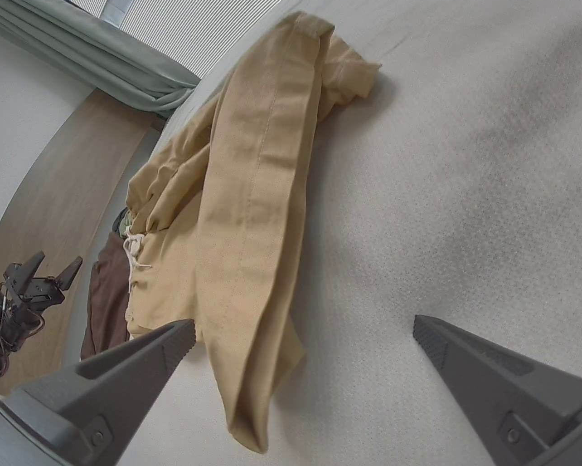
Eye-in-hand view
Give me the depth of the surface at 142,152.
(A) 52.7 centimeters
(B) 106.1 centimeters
B
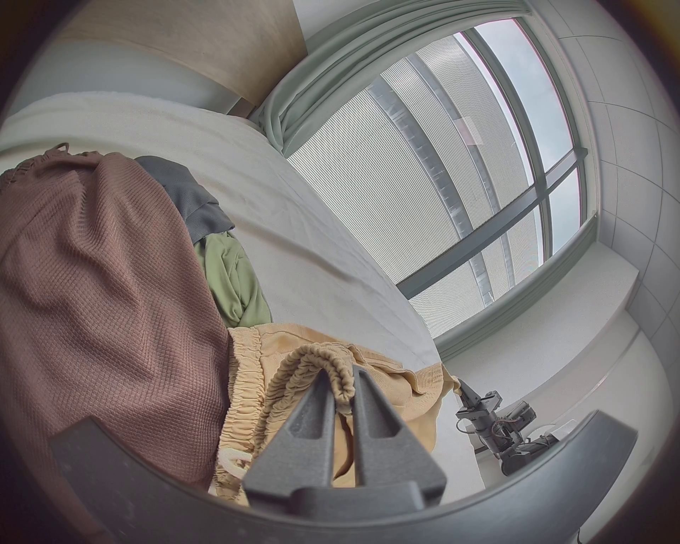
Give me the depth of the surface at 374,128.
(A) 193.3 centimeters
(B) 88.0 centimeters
B
